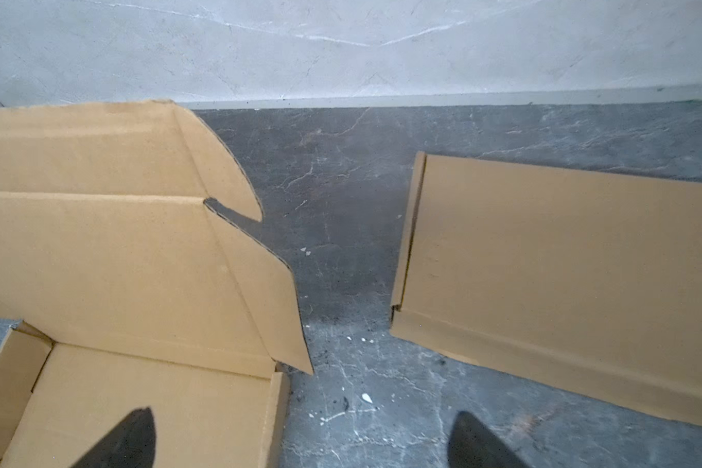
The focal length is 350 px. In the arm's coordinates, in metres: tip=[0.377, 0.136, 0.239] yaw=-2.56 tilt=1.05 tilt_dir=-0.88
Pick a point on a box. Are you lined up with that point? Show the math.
Box: at (634, 291)
Spot straight below the gripper: (349, 454)
Offset right in the image ≈ 0.218 m
Offset up in the image ≈ 0.091 m
Image right, in the arm's axes = (cos(yaw), sin(yaw)) = (cos(-2.56), sin(-2.56)) = (-0.836, -0.549)
Image up, in the arm's axes = (-sin(yaw), cos(yaw)) = (0.549, -0.836)
Move = offset right × image right + offset up × image up = 0.218 × (-0.836, -0.549) + 0.091 × (0.549, -0.836) = (-0.132, -0.196) m
Target = tip + move = (0.377, 0.136) + (-0.132, -0.196) = (0.245, -0.060) m
Length of the move = √((-0.132)² + (-0.196)²) = 0.236 m
Lined up (within 0.02 m)? 0.236 ≥ 0.02, so no
